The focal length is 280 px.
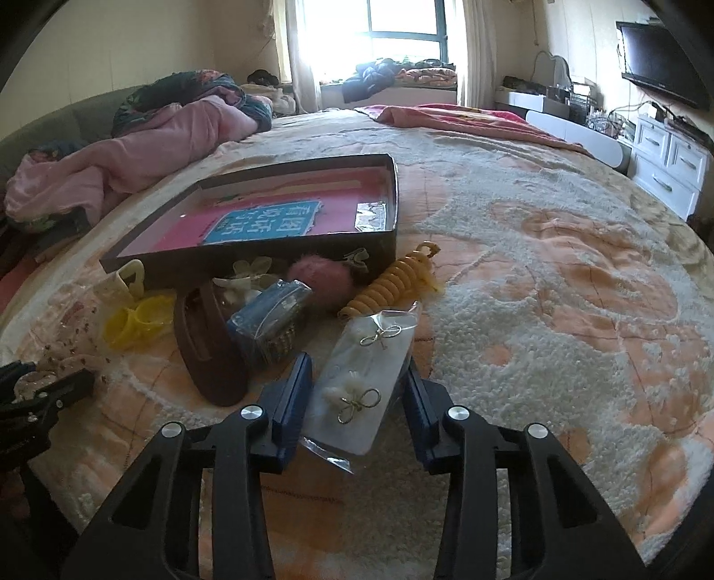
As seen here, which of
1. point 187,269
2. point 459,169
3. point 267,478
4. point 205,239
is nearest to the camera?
point 267,478

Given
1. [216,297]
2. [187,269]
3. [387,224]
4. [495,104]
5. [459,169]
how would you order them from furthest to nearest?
[495,104] > [459,169] > [387,224] > [187,269] > [216,297]

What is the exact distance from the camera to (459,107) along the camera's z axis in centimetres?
129.5

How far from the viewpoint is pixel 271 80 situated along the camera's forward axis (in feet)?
6.487

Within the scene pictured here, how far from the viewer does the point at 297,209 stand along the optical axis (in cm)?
28.5

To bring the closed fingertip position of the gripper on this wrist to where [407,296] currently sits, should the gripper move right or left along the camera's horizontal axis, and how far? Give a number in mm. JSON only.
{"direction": "right", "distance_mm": 31}

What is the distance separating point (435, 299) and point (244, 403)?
120 millimetres

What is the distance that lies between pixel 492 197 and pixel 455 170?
0.387 feet

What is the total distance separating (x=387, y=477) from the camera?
0.091 m

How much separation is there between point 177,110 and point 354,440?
102.6 centimetres

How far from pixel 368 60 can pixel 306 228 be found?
3109 mm

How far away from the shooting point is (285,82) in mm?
2001

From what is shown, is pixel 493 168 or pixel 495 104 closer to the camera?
pixel 493 168

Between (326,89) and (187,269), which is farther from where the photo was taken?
(326,89)

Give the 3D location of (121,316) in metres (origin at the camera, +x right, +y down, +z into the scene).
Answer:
(-0.183, 0.018, 0.157)

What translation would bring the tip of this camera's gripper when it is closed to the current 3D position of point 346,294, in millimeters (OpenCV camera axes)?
(-5, -36, 25)

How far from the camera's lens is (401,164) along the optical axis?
0.418 m

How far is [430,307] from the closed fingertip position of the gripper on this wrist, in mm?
56

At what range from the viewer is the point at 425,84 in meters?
2.098

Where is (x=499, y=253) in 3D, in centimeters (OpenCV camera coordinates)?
(11.9, -3.3, 20.0)

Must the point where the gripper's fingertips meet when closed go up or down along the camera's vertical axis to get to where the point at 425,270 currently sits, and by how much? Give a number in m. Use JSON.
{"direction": "up", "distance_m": 0.051}

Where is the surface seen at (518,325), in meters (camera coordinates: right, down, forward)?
(0.094, 0.018, 0.135)

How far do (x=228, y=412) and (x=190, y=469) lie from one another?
6.0cm

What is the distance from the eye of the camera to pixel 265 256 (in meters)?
0.167

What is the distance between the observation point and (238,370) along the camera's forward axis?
12.4cm

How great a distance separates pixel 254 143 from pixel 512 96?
8.180ft
